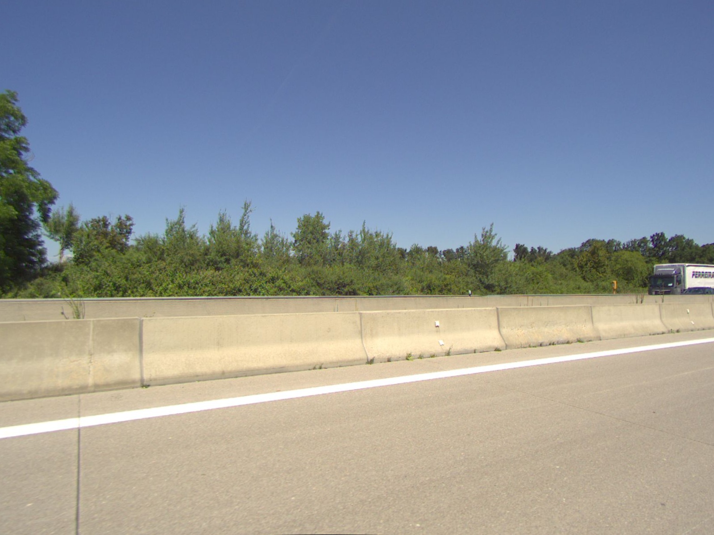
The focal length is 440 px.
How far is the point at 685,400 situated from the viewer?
18.1 feet

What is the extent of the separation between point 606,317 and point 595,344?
9.06 ft

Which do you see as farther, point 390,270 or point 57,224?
point 390,270

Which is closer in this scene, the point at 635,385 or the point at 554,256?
the point at 635,385

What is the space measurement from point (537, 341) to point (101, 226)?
30.4 metres

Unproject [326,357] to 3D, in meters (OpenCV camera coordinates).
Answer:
(-0.49, 1.38, 6.97)

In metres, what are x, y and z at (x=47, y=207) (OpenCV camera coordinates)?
(-19.92, -3.72, 27.17)

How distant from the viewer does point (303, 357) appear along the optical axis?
22.1 ft

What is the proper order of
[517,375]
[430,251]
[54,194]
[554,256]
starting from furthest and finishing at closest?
1. [554,256]
2. [430,251]
3. [54,194]
4. [517,375]

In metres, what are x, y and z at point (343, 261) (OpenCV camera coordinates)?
(-1.15, -0.50, 37.02)

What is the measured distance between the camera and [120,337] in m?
5.48

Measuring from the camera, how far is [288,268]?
117 feet

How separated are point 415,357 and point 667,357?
4.71 metres

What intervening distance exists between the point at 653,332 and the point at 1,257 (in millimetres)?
30587

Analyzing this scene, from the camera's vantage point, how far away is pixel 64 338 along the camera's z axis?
5.14 m

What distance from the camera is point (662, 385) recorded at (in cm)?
627

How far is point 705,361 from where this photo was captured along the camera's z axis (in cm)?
814

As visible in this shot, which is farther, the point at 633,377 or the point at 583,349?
the point at 583,349

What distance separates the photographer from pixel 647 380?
6.53 m

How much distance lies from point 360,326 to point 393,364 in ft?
2.84

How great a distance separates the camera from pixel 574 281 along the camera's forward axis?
56.8 m

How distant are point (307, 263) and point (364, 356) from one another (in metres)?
32.0

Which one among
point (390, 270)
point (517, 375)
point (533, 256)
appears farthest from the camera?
point (533, 256)
